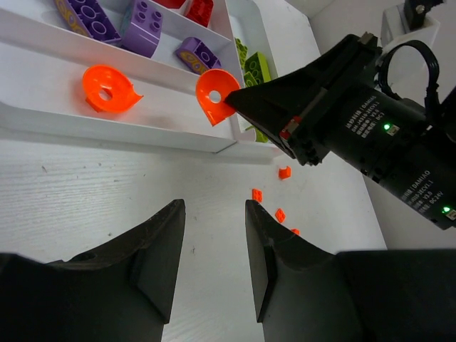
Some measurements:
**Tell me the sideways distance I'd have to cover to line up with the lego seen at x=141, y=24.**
left 0.080 meters

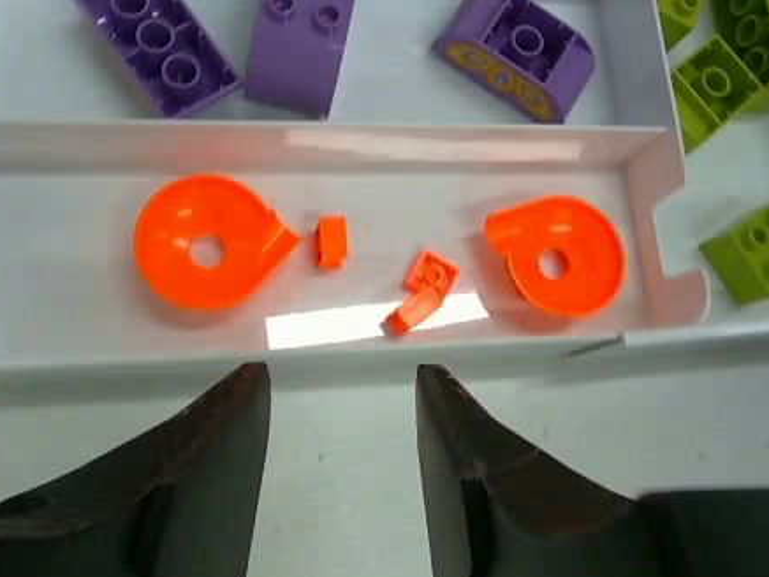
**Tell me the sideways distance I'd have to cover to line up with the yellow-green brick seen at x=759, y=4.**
right 0.174 meters

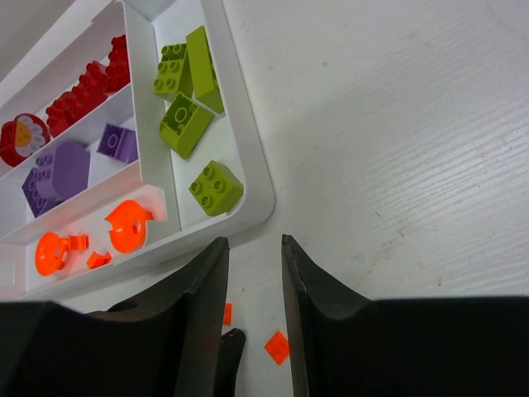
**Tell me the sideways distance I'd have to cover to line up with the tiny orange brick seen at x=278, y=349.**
right 0.013 meters

